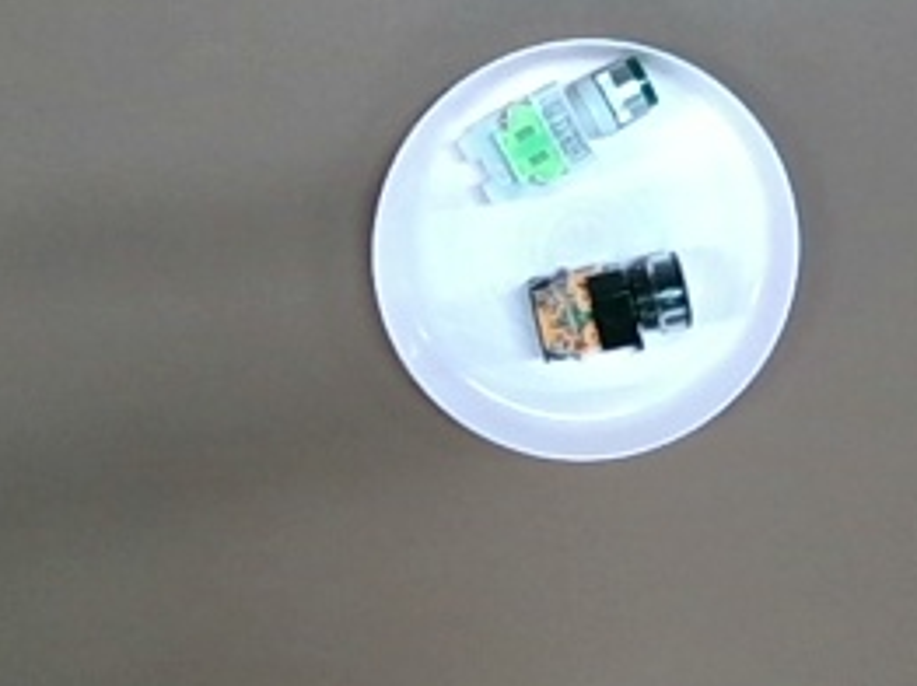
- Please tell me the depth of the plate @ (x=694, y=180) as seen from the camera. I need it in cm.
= 59.5
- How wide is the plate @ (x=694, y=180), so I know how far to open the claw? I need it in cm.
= 18.6
